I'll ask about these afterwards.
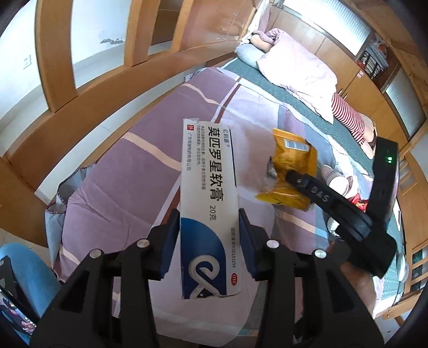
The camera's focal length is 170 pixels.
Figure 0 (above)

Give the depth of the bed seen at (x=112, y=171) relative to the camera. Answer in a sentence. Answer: Relative to the camera, the bed seen at (x=112, y=171) sits at a depth of 19.1 centimetres.
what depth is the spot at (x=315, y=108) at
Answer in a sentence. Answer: In this image, the depth of the spot at (x=315, y=108) is roughly 61.1 centimetres.
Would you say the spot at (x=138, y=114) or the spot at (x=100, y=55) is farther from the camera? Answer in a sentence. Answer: Of the spot at (x=138, y=114) and the spot at (x=100, y=55), the more distant from the viewpoint is the spot at (x=100, y=55).
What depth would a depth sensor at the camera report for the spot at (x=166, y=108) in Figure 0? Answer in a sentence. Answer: The spot at (x=166, y=108) in Figure 0 is at a depth of 28.5 centimetres.
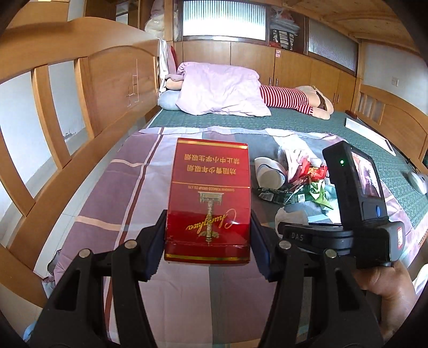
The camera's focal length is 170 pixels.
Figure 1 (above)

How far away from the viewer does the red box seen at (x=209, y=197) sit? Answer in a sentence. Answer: The depth of the red box seen at (x=209, y=197) is 10.6 centimetres.
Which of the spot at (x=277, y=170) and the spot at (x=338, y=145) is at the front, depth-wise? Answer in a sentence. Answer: Of the spot at (x=277, y=170) and the spot at (x=338, y=145), the one in front from the camera's view is the spot at (x=338, y=145).
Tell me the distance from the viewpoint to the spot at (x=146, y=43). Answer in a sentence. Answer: The spot at (x=146, y=43) sits 57.7 centimetres from the camera.
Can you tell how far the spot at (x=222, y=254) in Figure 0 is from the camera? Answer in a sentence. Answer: Along the camera's viewing axis, the spot at (x=222, y=254) in Figure 0 is 10.1 centimetres out.
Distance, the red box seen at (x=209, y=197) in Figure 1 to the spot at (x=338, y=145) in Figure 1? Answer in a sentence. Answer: Measured in 3D, the distance from the red box seen at (x=209, y=197) in Figure 1 to the spot at (x=338, y=145) in Figure 1 is 12.4 centimetres.
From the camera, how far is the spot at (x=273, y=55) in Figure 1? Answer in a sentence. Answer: From the lens, the spot at (x=273, y=55) in Figure 1 is about 103.4 centimetres away.
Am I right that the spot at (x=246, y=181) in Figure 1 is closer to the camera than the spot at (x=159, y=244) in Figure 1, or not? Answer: No.
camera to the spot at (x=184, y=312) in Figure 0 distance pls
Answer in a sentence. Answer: From the look of it, the spot at (x=184, y=312) in Figure 0 is 13.9 centimetres from the camera.
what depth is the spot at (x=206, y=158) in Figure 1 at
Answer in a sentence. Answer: The photo places the spot at (x=206, y=158) in Figure 1 at a depth of 11.6 centimetres.
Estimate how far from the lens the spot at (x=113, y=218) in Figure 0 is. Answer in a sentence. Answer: The camera is separated from the spot at (x=113, y=218) in Figure 0 by 16.7 centimetres.
